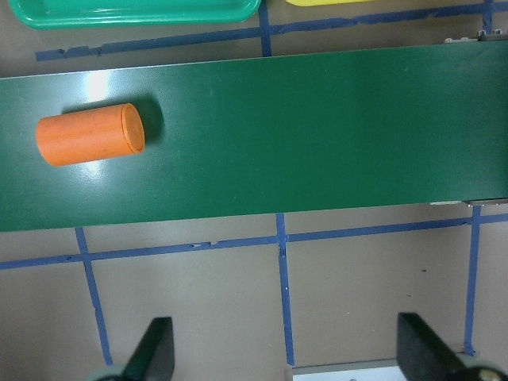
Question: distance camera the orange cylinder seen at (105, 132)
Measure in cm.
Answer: 32.3 cm

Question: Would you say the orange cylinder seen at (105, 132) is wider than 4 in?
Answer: nope

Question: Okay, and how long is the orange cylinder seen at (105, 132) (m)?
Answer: 0.091 m

